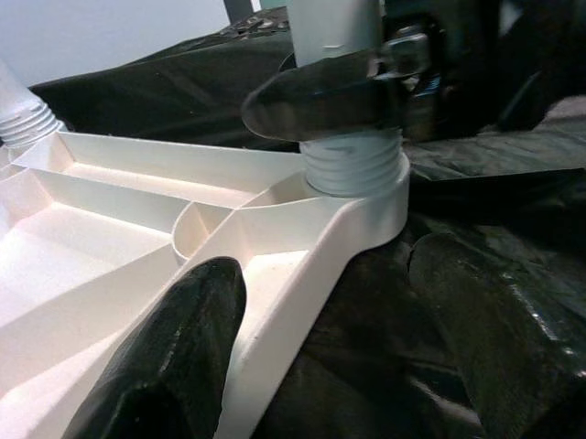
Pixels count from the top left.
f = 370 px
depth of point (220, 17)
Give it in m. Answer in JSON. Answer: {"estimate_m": 0.678}
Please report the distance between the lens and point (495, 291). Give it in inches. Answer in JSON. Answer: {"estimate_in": 2.7}
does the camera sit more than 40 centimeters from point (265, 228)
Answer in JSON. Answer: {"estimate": false}
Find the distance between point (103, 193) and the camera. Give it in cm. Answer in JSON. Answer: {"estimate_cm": 22.7}
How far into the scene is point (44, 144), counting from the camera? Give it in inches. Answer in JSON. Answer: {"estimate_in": 11.1}
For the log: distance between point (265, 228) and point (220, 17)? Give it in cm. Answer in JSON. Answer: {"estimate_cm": 64.0}
